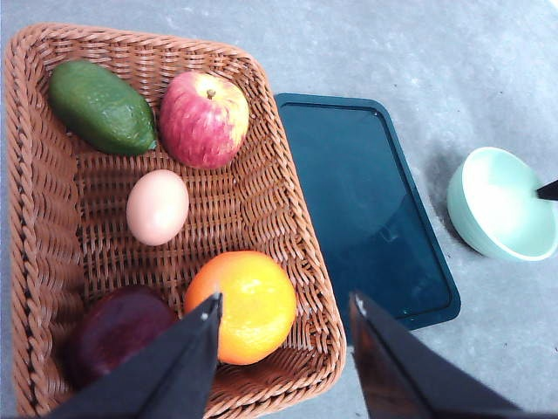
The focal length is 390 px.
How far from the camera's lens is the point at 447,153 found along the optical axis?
0.529 metres

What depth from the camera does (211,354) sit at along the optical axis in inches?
4.26

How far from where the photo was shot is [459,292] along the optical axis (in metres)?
0.436

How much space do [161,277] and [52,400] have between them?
112 mm

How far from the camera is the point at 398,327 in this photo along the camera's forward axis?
0.332 ft

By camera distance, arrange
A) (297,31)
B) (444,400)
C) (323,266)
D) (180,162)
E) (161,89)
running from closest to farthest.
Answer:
(444,400), (323,266), (180,162), (161,89), (297,31)

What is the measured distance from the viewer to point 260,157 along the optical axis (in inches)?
13.76

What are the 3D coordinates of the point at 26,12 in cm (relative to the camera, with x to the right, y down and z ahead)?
(-24.2, -18.0, 36.2)

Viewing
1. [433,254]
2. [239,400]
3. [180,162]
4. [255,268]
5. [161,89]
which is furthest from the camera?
[433,254]

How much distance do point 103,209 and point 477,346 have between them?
1.259 ft

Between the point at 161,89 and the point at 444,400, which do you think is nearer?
the point at 444,400

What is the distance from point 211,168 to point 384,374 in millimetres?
272

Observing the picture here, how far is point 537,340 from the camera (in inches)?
17.84

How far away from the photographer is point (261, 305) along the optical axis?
10.36 inches

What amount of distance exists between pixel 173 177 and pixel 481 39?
0.645m

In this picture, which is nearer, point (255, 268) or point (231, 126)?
point (255, 268)

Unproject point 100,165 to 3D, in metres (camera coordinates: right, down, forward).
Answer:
(-0.154, -0.035, 0.323)

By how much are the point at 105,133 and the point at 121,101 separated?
0.087ft

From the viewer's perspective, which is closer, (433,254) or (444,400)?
(444,400)

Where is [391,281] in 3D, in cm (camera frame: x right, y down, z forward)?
(10.2, 7.4, 40.2)

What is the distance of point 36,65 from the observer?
0.289m

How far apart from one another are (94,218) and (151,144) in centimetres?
7.2

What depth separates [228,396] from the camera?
9.65 inches
